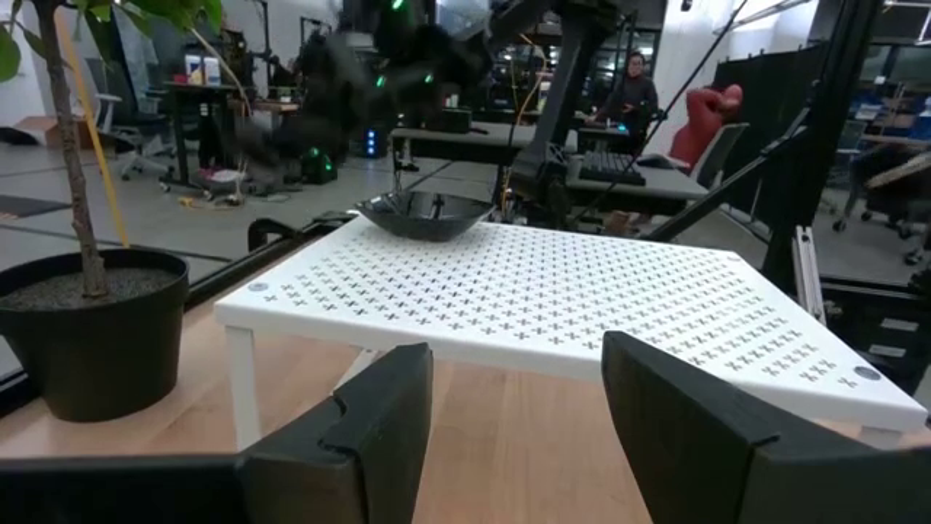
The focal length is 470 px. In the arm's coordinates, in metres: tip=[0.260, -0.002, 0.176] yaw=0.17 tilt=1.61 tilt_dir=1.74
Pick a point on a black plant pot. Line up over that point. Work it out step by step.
Black plant pot: at (95, 351)
Spot straight below the gripper: below the image
Offset right in the image ≈ -0.252 m
Offset up in the image ≈ 0.183 m
Image right, in the arm's axes = (cos(yaw), sin(yaw)) = (cos(0.17), sin(0.17)) = (0.986, 0.169)
Image up, in the arm's axes = (-sin(yaw), cos(yaw)) = (-0.169, 0.986)
Move = offset right · image right + offset up · image up = -0.252 · (0.986, 0.169) + 0.183 · (-0.169, 0.986) = (-0.279, 0.138) m
Goal = tip + move = (0.260, -0.002) + (-0.279, 0.138) = (-0.019, 0.136) m
Distance to move = √((-0.279)² + 0.138²) = 0.311 m
Lined up before the move (within 0.02 m)? 0.311 ≥ 0.02, so no
